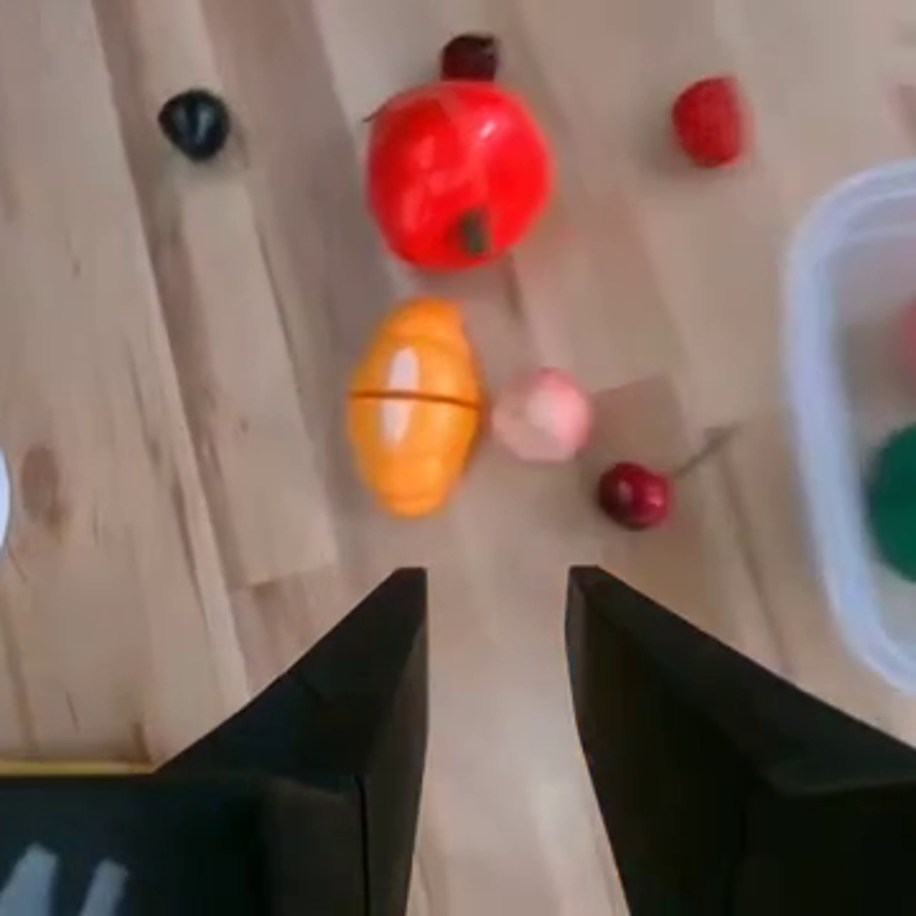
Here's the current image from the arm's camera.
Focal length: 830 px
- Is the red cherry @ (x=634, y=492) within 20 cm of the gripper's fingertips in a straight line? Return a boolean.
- True
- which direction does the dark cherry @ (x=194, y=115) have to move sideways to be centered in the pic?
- Right.
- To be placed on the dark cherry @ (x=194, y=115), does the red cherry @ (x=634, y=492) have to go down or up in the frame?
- Up.
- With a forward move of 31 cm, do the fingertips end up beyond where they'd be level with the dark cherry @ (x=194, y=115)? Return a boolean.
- True
